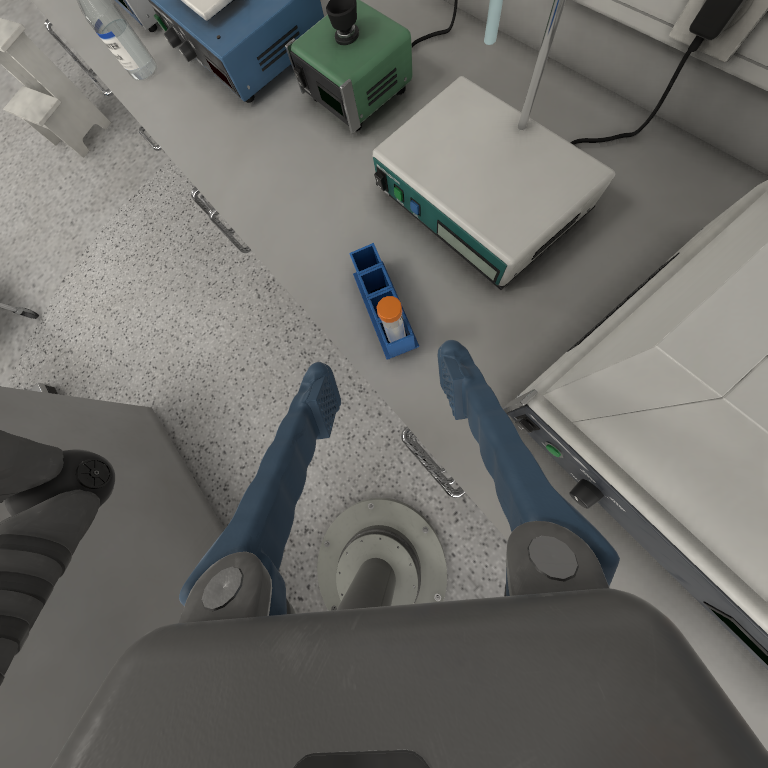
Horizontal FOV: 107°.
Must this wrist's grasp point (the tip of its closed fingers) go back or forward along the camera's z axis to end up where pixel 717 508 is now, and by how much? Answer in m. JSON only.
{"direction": "forward", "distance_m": 0.037}

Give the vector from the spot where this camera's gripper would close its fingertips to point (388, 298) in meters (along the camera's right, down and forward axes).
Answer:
(0.004, -0.100, 0.171)

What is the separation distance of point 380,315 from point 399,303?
27mm

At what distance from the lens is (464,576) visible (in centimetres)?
115.8

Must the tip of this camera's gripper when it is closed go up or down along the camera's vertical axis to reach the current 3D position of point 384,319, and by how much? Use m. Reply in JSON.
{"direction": "up", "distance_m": 0.074}

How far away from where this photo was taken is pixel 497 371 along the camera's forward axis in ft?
1.394

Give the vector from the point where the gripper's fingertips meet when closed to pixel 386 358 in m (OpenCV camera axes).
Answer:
(0.002, -0.036, 0.273)

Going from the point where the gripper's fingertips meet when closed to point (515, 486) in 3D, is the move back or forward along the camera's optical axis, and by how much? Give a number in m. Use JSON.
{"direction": "back", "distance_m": 0.094}

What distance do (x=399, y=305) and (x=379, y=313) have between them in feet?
0.085

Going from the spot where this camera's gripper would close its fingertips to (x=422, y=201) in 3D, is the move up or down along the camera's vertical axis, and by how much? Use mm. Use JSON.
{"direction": "up", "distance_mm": 274}

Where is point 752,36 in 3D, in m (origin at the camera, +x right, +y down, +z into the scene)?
(0.449, -0.423, 0.346)

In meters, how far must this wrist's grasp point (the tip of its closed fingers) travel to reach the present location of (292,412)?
0.062

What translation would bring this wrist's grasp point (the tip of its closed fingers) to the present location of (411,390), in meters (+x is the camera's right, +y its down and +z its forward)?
(0.040, 0.015, 0.261)

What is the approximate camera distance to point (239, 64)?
22.03 inches

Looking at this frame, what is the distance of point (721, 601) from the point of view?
272mm

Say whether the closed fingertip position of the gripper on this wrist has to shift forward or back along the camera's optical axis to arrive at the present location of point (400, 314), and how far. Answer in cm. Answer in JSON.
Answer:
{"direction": "forward", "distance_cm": 17.1}

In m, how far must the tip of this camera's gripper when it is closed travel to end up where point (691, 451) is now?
0.215

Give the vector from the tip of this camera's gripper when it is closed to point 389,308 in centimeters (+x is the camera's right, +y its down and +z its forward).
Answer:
(0.5, -8.7, 16.8)

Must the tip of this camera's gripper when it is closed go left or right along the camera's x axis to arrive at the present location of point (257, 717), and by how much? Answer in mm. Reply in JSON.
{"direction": "left", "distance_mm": 20}

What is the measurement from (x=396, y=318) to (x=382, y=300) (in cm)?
2.8
